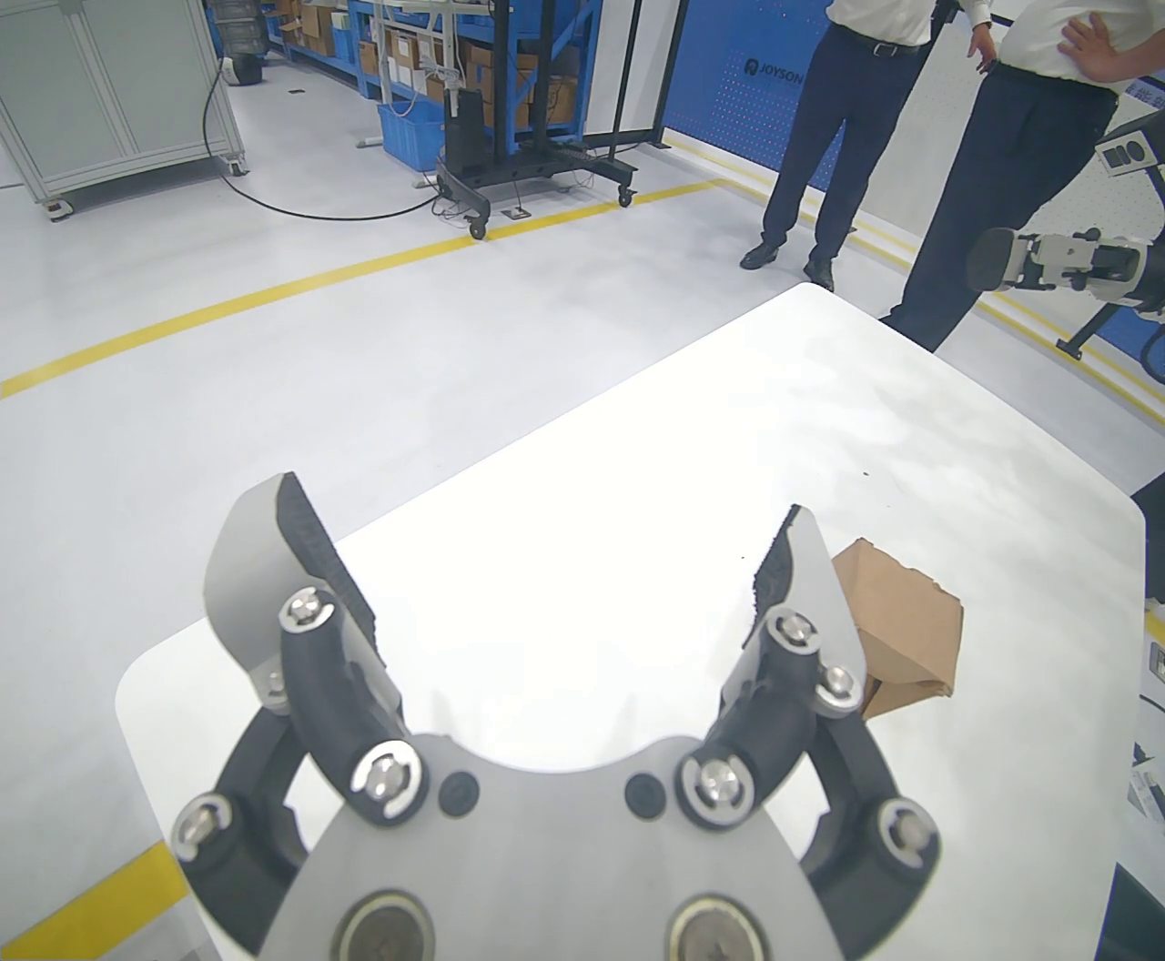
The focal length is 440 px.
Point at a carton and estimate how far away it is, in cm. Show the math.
Location: (901, 626)
Edges: (892, 556), (922, 700)
Apparent span = sqrt((922 - 892)^2 + (700 - 556)^2) = 147 px
Physical span ≈ 9.3 cm
Distance from the camera = focal length * physical span / apparent span = 440 * 9.3 / 147 = 27.8 cm
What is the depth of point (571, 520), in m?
0.375
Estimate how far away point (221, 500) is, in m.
1.015
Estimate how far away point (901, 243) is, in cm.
242.1
